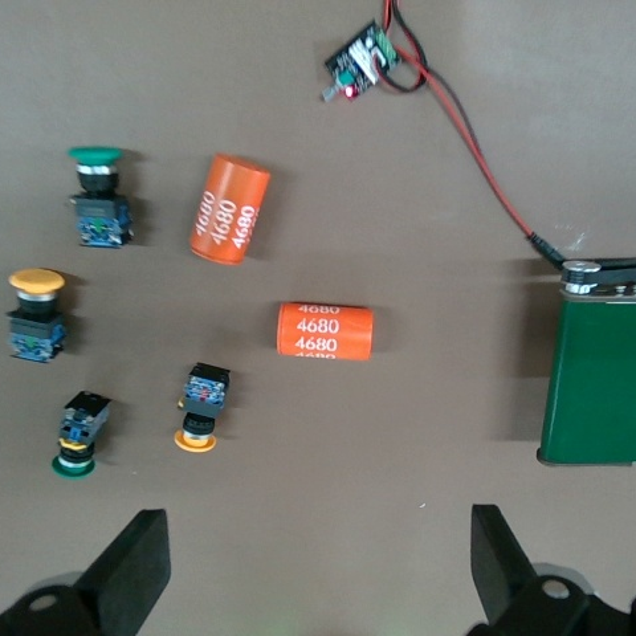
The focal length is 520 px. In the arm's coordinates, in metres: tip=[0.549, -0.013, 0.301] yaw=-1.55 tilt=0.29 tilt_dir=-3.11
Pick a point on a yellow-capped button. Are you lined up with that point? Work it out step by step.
Yellow-capped button: pixel (35, 281)
Going straight down, the gripper lands at: (341, 263)
Offset right in the image: about -0.260 m
Offset up in the image: about -0.004 m
Image right, in the arm's axes = (cos(yaw), sin(yaw)) = (cos(-1.55), sin(-1.55)) = (0.021, -1.000)
Image up, in the arm's axes = (-sin(yaw), cos(yaw)) = (1.000, 0.021)
Move = offset right * image right + offset up * image up = -0.260 * (0.021, -1.000) + (-0.004) * (1.000, 0.021) = (-0.009, 0.260) m
New position = tip + move = (0.549, -0.013) + (-0.009, 0.260) = (0.540, 0.247) m
Length of the move = sqrt((-0.009)^2 + 0.260^2) = 0.260 m
Lined up (within 0.02 m)? 0.260 >= 0.02, so no
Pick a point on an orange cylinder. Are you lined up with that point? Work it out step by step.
Orange cylinder: pixel (237, 182)
Going straight down, the gripper lands at: (341, 263)
Offset right in the image: about -0.076 m
Offset up in the image: about 0.076 m
Image right, in the arm's axes = (cos(yaw), sin(yaw)) = (cos(-1.55), sin(-1.55)) = (0.021, -1.000)
Image up, in the arm's axes = (-sin(yaw), cos(yaw)) = (1.000, 0.021)
Move = offset right * image right + offset up * image up = -0.076 * (0.021, -1.000) + 0.076 * (1.000, 0.021) = (0.074, 0.078) m
New position = tip + move = (0.549, -0.013) + (0.074, 0.078) = (0.623, 0.065) m
Length of the move = sqrt(0.074^2 + 0.078^2) = 0.108 m
Lined up (within 0.02 m)? 0.108 >= 0.02, so no
